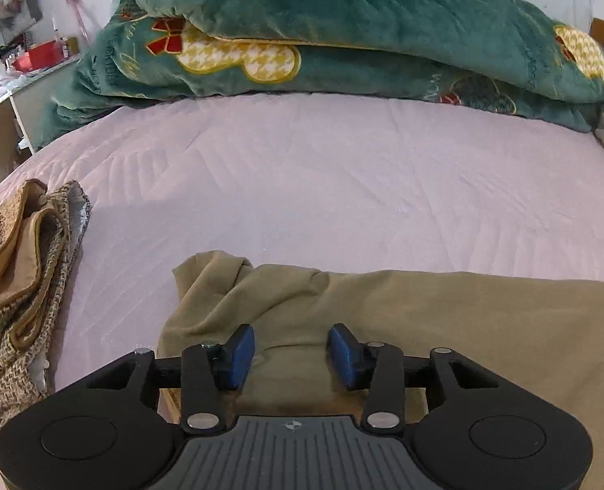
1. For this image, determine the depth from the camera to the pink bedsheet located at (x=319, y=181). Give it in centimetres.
27.8
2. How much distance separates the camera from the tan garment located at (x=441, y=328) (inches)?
5.8
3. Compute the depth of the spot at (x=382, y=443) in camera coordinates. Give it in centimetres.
5.2
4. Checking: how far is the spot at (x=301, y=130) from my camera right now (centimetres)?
36.5
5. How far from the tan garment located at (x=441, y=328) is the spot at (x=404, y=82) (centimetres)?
45.5
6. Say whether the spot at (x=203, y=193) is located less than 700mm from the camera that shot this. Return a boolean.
true
